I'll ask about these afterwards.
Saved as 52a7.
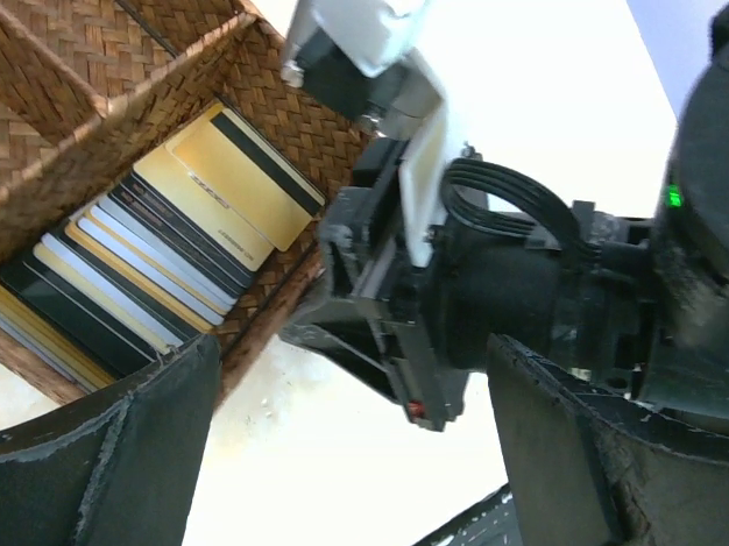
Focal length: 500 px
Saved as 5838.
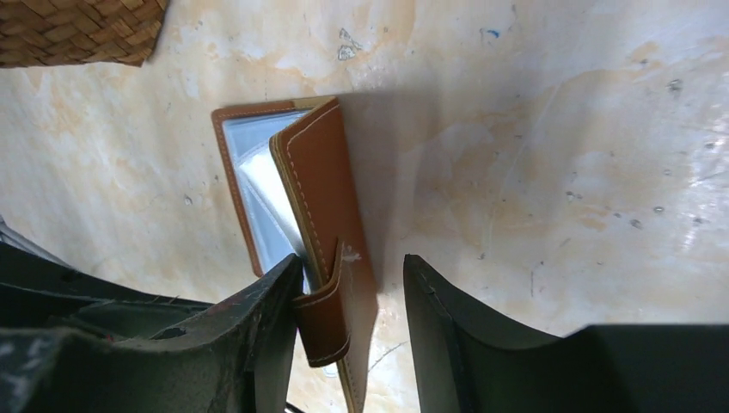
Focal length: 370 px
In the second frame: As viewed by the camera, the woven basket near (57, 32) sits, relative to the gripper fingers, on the left.
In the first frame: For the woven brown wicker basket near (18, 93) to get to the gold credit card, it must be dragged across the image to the right.
